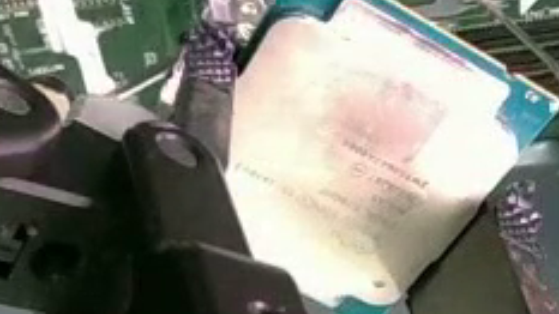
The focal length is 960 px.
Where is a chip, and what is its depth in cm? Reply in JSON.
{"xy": [373, 152], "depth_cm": 14.2}
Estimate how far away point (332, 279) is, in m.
0.156
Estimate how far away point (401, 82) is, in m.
0.136
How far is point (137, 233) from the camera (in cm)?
10.0
